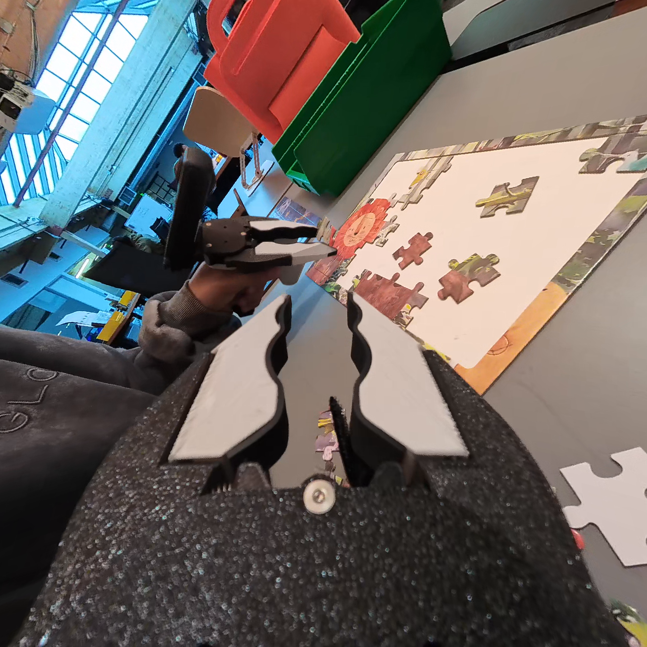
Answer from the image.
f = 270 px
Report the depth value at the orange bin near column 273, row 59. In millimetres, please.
The orange bin near column 273, row 59 sits about 563 millimetres away.
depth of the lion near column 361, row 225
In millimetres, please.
It's roughly 366 millimetres from the lens.
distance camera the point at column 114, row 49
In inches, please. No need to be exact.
Estimated at 192 inches.
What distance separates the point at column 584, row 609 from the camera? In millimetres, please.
Estimated at 42 millimetres.
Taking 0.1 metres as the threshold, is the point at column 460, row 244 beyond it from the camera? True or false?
True
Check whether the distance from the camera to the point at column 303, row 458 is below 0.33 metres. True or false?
True
